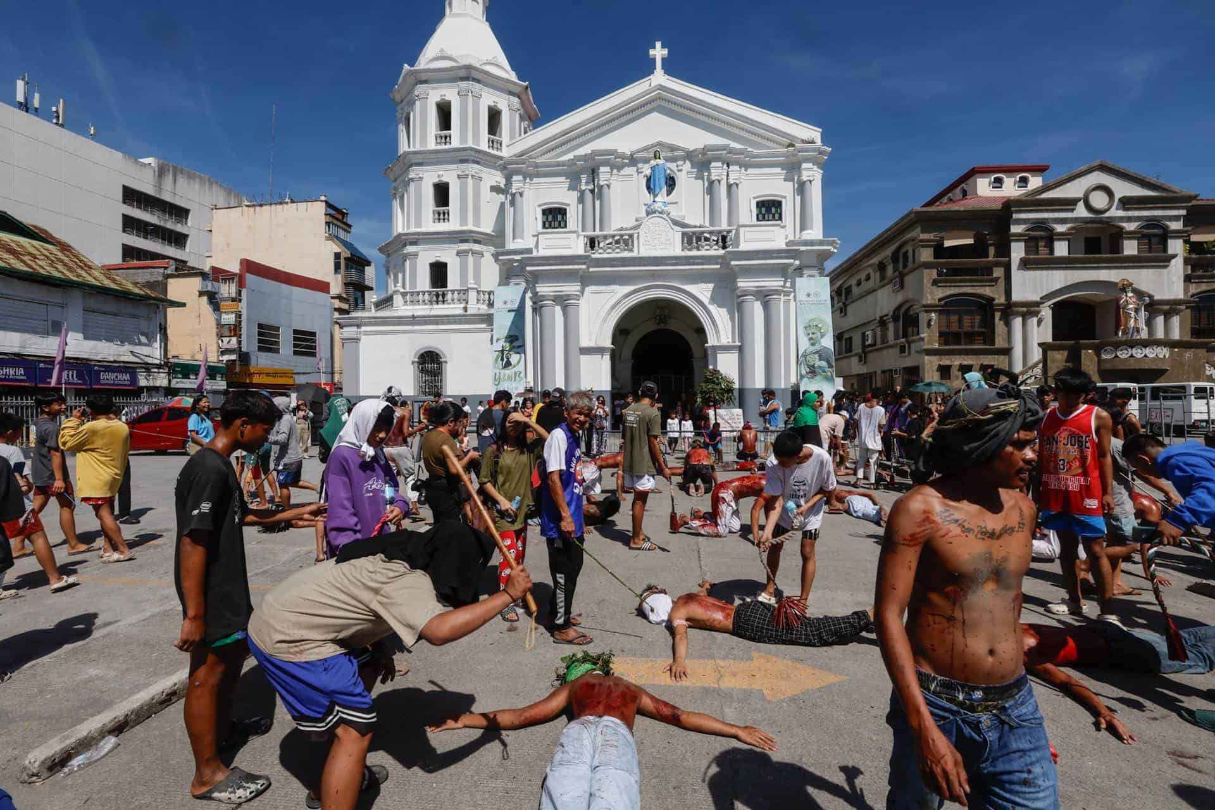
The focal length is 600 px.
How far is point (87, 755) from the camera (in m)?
3.062
